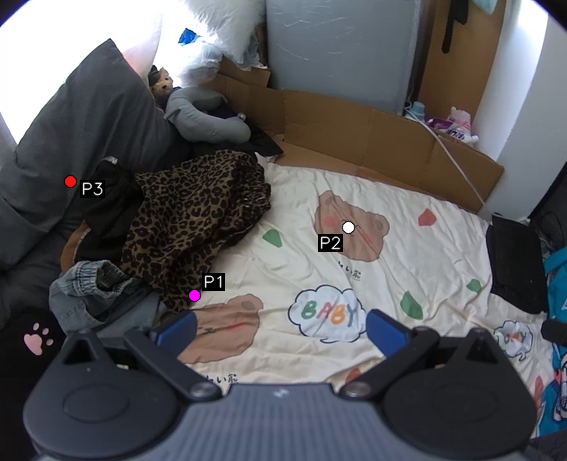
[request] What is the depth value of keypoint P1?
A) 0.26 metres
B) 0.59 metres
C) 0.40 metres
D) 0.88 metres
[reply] C) 0.40 metres
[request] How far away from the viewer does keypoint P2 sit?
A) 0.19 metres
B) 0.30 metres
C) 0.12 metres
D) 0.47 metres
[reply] D) 0.47 metres
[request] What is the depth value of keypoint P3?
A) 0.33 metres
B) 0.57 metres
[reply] A) 0.33 metres
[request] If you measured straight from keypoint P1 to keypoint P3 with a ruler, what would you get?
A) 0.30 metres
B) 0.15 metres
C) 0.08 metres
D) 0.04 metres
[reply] A) 0.30 metres
